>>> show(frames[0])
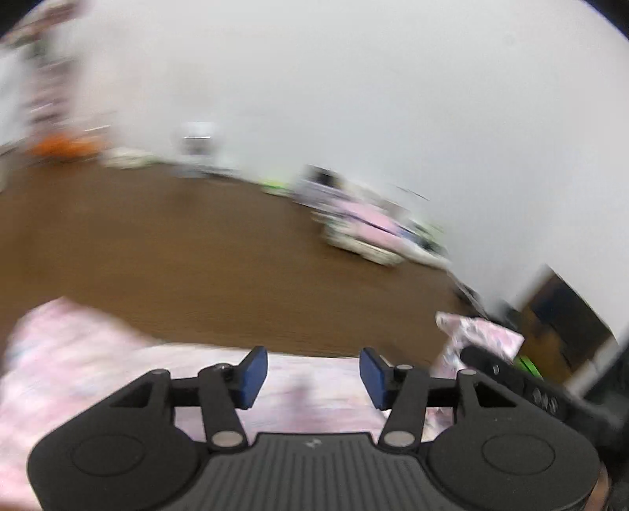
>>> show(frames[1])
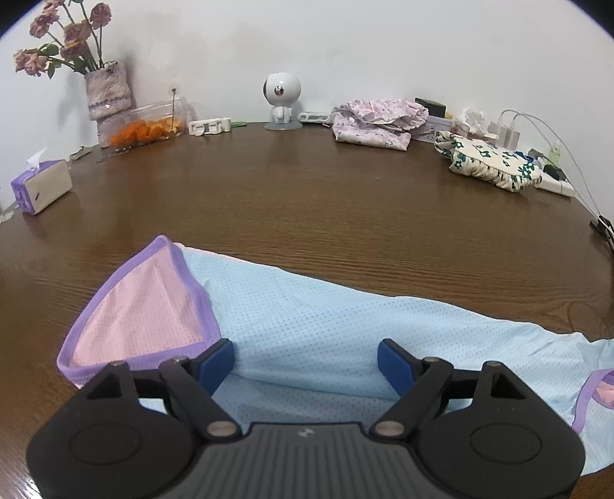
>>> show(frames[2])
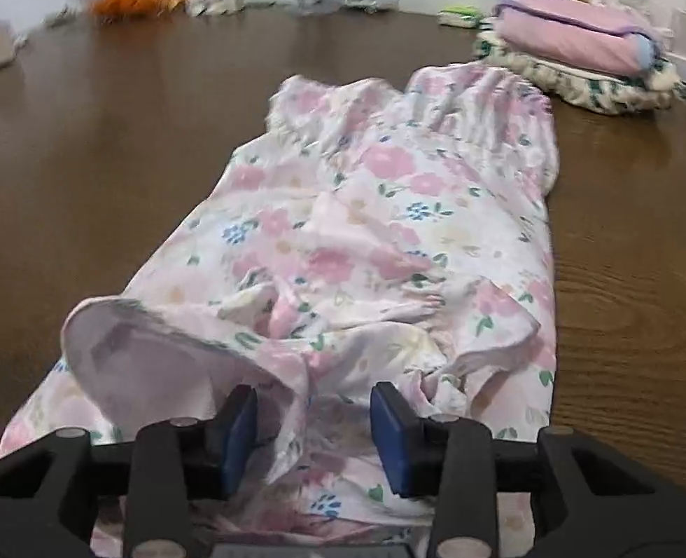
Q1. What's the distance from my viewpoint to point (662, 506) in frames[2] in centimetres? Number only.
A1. 5.9

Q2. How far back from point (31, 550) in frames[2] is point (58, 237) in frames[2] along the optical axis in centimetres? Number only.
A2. 20.0

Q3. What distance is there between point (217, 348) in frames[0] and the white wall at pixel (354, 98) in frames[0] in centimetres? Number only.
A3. 68.0

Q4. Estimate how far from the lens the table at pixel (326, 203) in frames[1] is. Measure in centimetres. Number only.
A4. 30.3

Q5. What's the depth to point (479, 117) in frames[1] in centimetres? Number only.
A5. 47.4

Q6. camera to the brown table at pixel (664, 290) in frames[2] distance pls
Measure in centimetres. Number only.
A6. 21.2

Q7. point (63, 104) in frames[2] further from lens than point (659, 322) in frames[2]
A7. Yes.

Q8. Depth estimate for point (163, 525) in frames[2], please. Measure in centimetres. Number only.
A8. 6.0

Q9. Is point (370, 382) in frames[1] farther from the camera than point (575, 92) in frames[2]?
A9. No.

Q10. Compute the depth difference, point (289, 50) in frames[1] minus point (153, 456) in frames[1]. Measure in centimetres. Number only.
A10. 46.1

